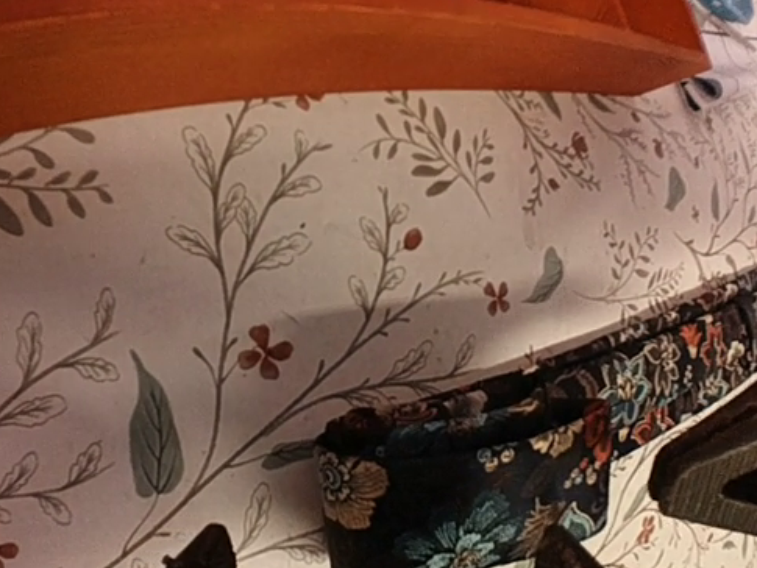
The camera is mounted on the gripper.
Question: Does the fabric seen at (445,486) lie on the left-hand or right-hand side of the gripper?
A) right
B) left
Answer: A

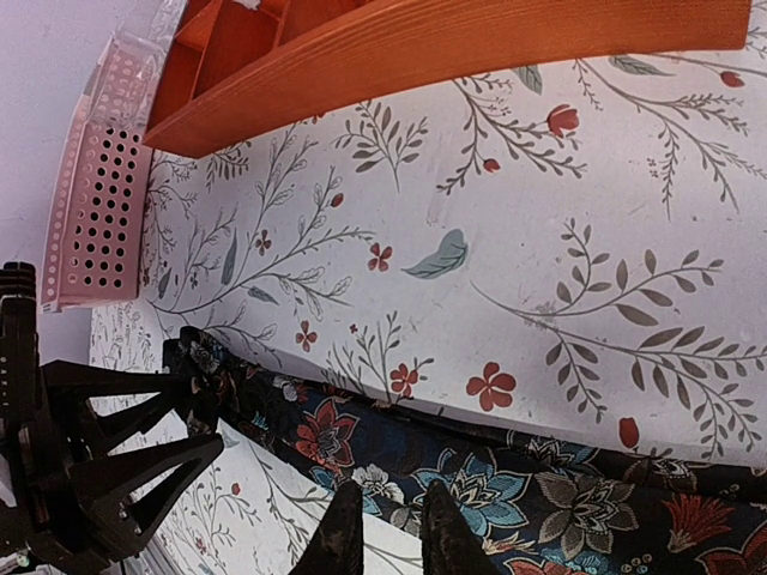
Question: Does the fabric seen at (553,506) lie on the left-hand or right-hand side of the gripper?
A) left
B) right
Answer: B

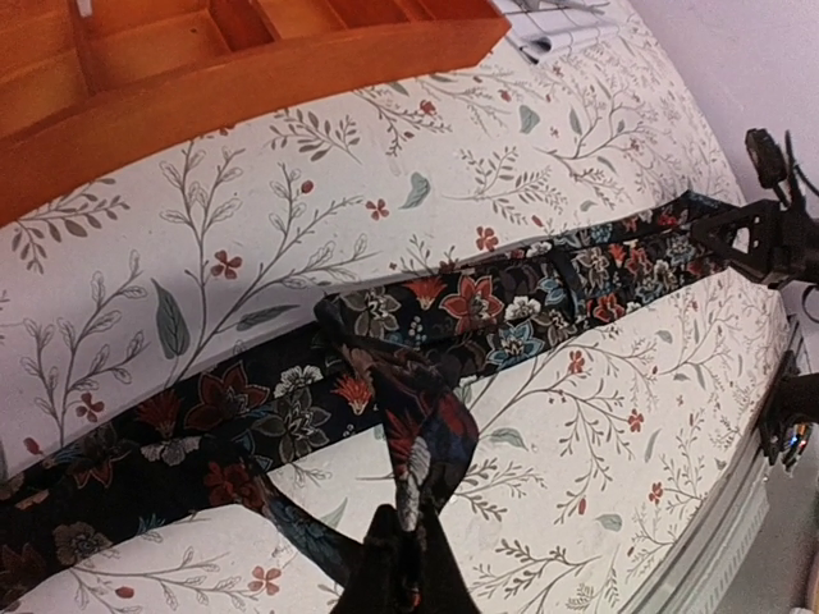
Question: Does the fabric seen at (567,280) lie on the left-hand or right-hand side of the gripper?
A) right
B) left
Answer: A

